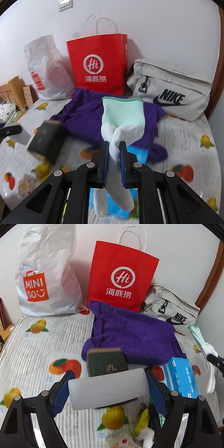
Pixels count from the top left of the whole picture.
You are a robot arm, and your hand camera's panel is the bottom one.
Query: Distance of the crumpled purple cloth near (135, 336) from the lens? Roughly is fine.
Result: Depth: 36cm.
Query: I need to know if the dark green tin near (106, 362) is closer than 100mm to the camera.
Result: No.
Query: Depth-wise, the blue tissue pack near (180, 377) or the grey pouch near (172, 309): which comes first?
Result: the blue tissue pack
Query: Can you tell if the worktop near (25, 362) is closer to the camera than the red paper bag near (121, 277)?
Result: Yes.
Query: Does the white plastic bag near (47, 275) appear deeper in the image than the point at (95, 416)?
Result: Yes.
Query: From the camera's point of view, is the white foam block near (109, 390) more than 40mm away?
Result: Yes.
